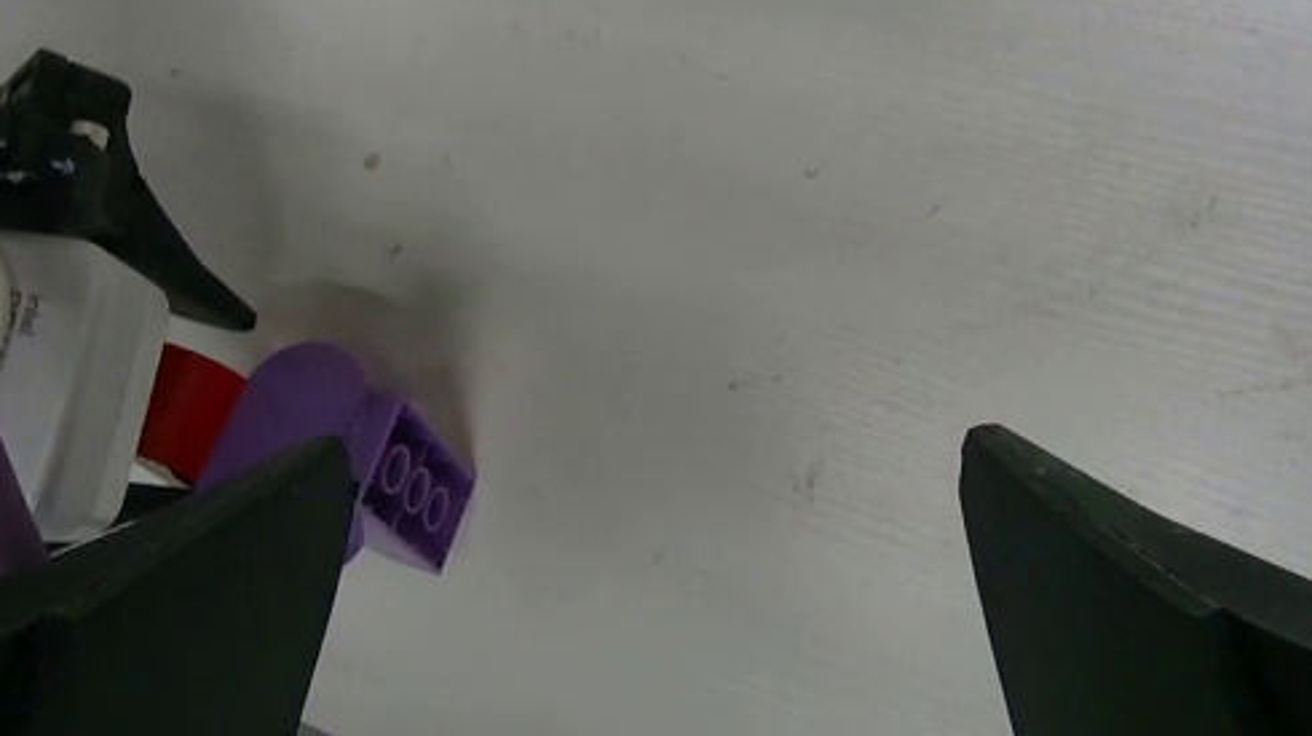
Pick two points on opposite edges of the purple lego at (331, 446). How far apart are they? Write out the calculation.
Real span ≈ 7.3 cm
Edge pixels: (239, 402), (464, 510)
Span in the image = √((464 - 239)² + (510 - 402)²) = 250 px
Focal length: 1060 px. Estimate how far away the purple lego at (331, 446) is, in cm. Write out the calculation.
Depth = focal length × real span / span in the image = 1060 × 7.3 / 250 = 31.0 cm
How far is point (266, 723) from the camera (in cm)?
11.9
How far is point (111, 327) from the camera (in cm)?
21.6
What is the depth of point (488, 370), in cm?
31.9
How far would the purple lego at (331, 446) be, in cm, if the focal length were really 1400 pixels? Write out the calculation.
Depth = focal length × real span / span in the image = 1400 × 7.3 / 250 = 40.9 cm
